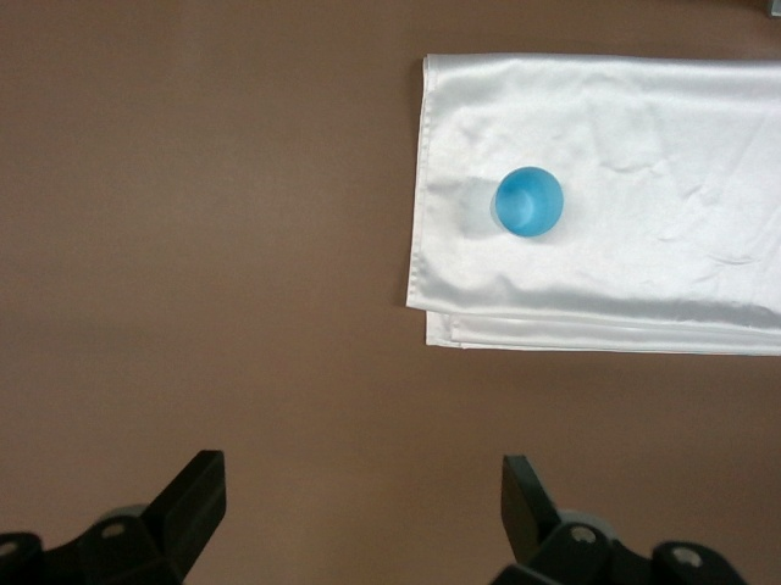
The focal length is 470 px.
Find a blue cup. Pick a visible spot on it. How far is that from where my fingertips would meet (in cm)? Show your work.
Where the fingertips would meet: pixel (364, 476), depth ≈ 16.4 cm
Blue cup: pixel (530, 198), depth ≈ 54.1 cm
Forward = object depth - fingertip depth = 54.1 - 16.4 = 37.7 cm
Right of the fingertips ≈ 16.6 cm
Down from the fingertips ≈ -17.7 cm
Straight-line distance = √(forward² + right² + down²) = √(37.7² + 16.6² + (-17.7)²) = 44.8 cm
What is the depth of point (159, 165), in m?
0.593
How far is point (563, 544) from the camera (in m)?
0.102
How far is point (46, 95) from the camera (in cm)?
58.6
